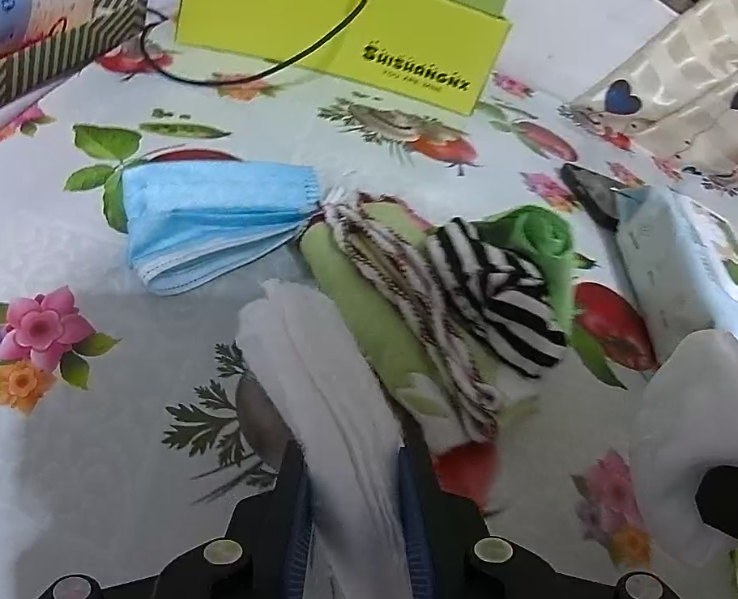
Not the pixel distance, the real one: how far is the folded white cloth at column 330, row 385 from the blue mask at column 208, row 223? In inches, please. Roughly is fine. Somewhere around 4 in.
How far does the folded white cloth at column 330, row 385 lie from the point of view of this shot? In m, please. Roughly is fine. Its depth is about 0.12 m.
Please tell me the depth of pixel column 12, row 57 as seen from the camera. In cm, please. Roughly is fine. Roughly 23 cm from the viewpoint.
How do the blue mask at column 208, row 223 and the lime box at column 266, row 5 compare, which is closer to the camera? The blue mask is nearer the lens.
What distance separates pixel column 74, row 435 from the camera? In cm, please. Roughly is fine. That's 14 cm.
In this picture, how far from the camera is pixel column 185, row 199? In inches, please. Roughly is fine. I'd estimate 7 in.
